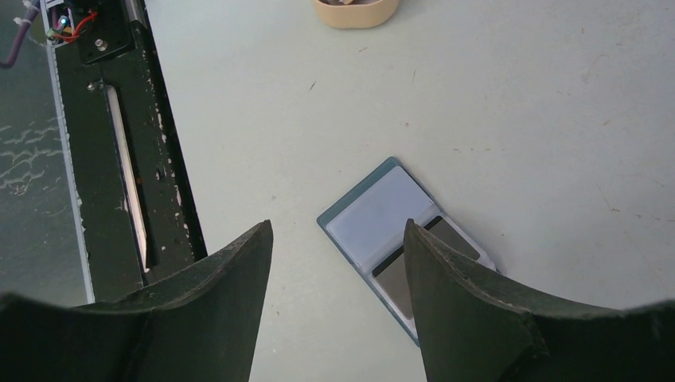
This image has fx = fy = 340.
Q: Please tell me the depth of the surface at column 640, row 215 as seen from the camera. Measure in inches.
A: The depth is 12.5 in.
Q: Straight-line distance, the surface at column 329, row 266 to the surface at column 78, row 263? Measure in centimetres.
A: The distance is about 28.2 cm.
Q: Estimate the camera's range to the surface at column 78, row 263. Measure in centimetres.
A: It's roughly 37.7 cm from the lens.
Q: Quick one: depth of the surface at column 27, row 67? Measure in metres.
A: 0.448 m.
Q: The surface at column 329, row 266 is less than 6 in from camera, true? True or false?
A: false
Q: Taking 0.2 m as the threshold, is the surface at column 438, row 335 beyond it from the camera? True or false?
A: false
